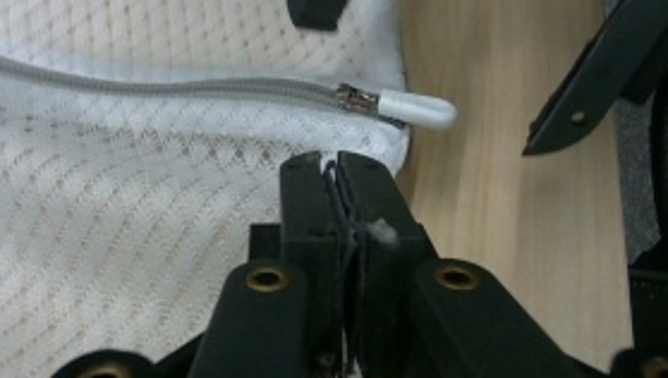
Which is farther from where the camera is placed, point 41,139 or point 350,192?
point 41,139

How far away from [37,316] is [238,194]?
56 millimetres

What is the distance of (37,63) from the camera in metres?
0.152

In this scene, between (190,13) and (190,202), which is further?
(190,13)

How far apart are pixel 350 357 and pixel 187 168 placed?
0.069 meters

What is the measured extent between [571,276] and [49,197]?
0.440 feet

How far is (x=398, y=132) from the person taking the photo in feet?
0.457

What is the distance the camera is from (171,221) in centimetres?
11.6

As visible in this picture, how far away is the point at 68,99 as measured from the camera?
0.142 m

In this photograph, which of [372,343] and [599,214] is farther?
[599,214]

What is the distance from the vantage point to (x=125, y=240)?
114mm

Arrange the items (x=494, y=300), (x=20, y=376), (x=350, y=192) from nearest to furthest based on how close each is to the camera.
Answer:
1. (x=494, y=300)
2. (x=350, y=192)
3. (x=20, y=376)

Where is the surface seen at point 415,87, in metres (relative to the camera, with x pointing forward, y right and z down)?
(0.165, 0.025, -0.032)

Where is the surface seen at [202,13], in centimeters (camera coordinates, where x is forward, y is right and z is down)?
(16.6, -4.4, -5.9)

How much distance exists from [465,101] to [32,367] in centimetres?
13.6

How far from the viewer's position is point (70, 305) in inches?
4.74

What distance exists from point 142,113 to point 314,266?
0.090 m

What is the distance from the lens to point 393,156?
13.7 centimetres

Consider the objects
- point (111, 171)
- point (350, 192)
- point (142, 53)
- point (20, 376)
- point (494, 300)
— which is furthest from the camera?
point (142, 53)

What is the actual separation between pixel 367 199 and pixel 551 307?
73mm

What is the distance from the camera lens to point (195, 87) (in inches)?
5.75

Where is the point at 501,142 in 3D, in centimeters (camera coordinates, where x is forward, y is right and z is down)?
(15.7, 4.9, -1.4)

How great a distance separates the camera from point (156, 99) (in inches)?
5.62
